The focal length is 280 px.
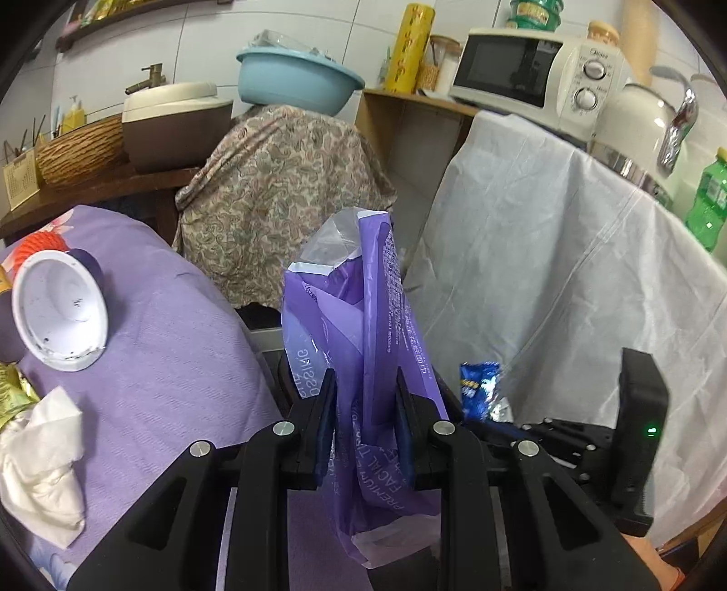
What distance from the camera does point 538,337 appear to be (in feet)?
1.172

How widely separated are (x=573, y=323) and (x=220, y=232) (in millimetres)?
669

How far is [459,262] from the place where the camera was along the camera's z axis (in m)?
0.457

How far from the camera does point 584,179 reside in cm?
26.0

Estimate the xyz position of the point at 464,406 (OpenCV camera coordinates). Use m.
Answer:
(0.081, 0.083, 0.208)

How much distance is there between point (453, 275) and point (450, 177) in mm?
189

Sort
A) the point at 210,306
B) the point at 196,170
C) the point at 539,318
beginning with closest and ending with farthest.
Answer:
the point at 210,306 < the point at 539,318 < the point at 196,170

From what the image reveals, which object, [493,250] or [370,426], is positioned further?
[493,250]

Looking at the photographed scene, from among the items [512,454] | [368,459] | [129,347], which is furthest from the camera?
[129,347]

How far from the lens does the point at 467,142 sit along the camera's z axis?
0.434 m

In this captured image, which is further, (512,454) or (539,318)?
(539,318)

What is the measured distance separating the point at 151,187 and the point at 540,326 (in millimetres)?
756

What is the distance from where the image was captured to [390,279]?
103 mm

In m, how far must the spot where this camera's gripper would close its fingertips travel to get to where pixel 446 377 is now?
0.438

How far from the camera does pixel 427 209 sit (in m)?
0.889

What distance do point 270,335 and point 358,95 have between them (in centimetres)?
92.5

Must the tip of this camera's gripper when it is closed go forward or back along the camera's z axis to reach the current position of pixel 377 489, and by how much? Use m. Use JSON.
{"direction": "back", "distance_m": 0.042}

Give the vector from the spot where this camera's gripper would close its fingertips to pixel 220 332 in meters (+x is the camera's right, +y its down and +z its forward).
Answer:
(-0.102, -0.015, 0.046)

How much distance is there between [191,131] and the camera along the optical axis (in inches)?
15.06

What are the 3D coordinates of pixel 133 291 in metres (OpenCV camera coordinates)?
(-0.188, -0.010, 0.168)

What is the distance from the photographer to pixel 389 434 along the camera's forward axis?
99 millimetres

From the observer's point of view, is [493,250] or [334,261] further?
[493,250]

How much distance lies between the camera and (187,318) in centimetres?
17.1

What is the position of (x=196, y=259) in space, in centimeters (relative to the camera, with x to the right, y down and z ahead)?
(-40.2, -10.6, 56.8)

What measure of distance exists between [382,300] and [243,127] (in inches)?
22.54

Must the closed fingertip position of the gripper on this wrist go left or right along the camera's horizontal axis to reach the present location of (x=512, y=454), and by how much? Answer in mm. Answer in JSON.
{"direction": "right", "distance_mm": 42}

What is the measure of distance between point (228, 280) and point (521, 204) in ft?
2.119
